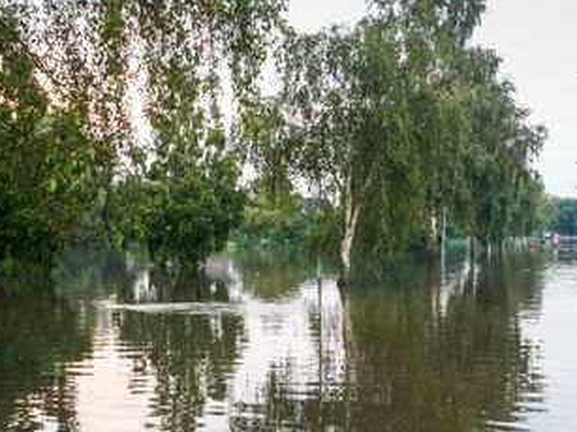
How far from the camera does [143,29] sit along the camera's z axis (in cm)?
1135

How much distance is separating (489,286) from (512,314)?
12740 millimetres

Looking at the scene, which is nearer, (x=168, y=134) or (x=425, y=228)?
(x=168, y=134)

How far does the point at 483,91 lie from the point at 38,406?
4486 cm

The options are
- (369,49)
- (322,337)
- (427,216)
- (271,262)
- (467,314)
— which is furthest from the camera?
(271,262)

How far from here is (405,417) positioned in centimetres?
993

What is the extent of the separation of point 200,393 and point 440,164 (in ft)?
86.4

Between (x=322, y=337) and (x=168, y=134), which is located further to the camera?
(x=322, y=337)

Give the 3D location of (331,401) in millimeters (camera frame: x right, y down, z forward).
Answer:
(534, 2300, 11003)

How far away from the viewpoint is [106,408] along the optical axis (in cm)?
1049

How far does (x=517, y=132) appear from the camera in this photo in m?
56.4

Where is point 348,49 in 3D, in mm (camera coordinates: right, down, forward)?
(2299, -6375, 34083)

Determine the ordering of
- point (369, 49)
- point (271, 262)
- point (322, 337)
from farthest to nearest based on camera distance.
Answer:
point (271, 262), point (369, 49), point (322, 337)

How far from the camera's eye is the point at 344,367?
45.7 ft

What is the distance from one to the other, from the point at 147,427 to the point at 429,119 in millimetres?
26644

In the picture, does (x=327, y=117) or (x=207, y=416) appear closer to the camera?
(x=207, y=416)

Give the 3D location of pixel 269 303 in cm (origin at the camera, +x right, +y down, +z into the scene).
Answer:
(-61, 281, 2843)

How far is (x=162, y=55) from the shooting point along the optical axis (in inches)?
460

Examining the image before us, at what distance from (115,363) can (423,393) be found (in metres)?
5.33

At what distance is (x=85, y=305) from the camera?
27.4m

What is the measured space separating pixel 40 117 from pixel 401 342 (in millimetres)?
8585

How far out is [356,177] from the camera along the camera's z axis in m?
35.3

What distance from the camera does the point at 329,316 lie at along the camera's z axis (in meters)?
23.1
